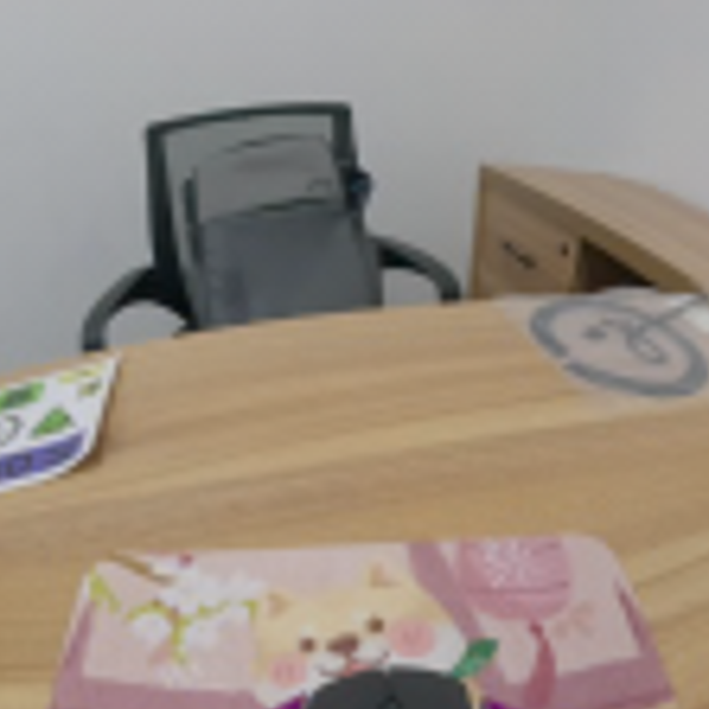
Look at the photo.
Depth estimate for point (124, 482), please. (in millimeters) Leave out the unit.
288

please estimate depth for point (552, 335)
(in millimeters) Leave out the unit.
438

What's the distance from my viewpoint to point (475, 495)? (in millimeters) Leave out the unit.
277

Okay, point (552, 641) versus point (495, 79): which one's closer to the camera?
point (552, 641)

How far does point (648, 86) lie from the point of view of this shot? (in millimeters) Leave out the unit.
1193

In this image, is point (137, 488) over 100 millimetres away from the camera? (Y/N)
Y

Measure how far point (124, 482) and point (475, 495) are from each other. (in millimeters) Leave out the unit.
192

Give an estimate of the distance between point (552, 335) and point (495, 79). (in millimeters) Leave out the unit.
1289

